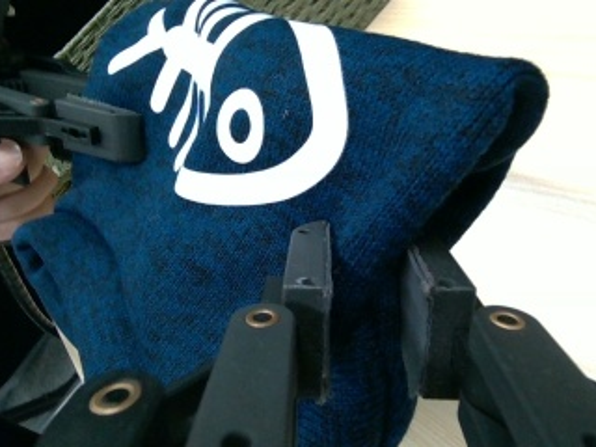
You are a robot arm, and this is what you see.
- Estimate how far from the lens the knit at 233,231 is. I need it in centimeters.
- That's 11.8 cm.
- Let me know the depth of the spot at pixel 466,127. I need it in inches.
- 3.1 in or so.
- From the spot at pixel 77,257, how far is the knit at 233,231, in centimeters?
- Just about 10.4 cm.
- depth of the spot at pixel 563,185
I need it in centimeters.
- Depth: 23.6 cm.
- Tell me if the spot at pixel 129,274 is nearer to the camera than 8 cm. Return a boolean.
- False
